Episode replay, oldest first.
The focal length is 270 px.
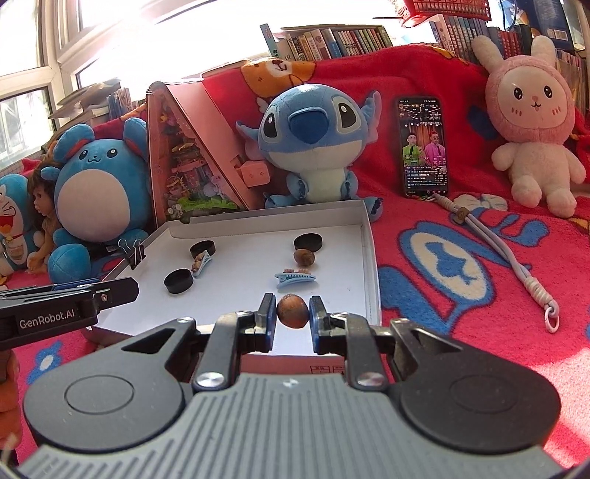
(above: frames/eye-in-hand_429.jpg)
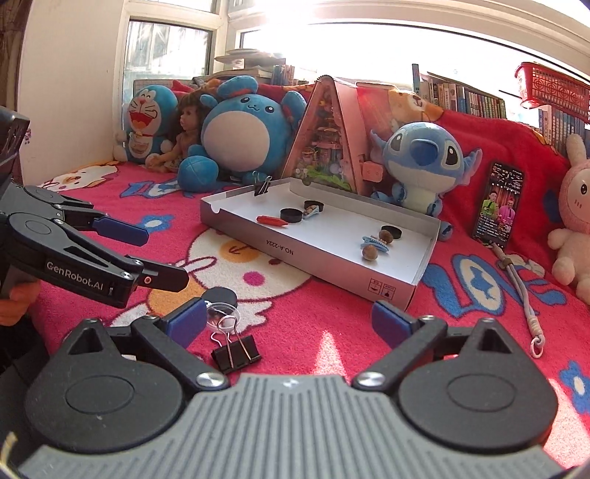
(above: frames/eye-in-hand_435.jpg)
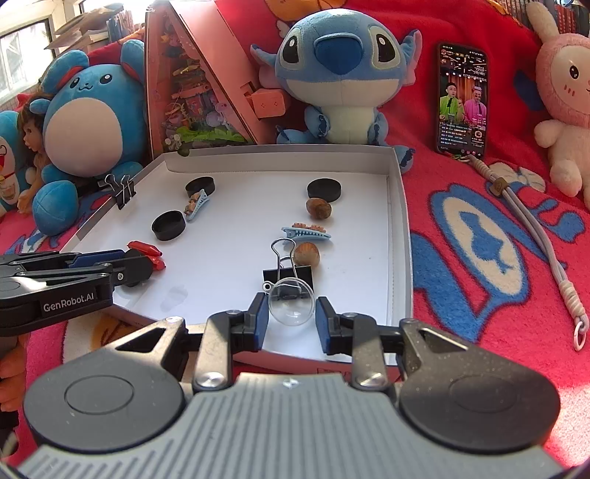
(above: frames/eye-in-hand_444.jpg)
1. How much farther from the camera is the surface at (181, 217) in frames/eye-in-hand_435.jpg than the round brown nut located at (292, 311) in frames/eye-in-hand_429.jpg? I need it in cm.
26.7
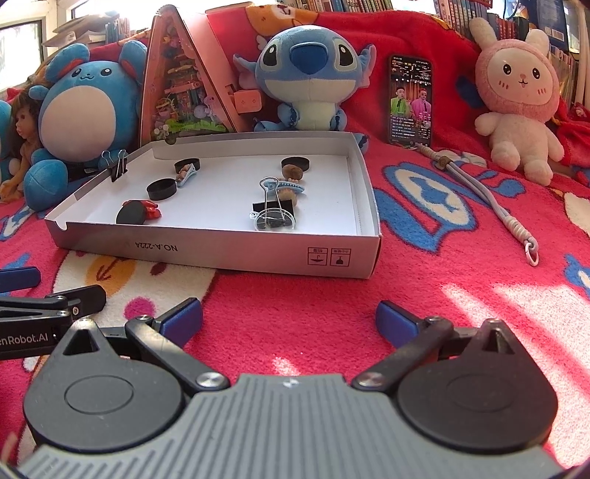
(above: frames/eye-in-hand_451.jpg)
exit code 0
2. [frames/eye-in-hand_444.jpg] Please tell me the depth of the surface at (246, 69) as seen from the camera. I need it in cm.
31.6
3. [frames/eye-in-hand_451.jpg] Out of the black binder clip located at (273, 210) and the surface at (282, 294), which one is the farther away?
black binder clip located at (273, 210)
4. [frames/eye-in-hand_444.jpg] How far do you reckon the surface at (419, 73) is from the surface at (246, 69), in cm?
23.5
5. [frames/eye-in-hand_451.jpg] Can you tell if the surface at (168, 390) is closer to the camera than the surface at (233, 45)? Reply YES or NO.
YES.
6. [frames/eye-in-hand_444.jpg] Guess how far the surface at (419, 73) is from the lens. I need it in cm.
29.9
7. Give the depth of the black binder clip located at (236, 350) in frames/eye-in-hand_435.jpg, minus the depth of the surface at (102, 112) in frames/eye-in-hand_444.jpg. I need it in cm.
-9.7
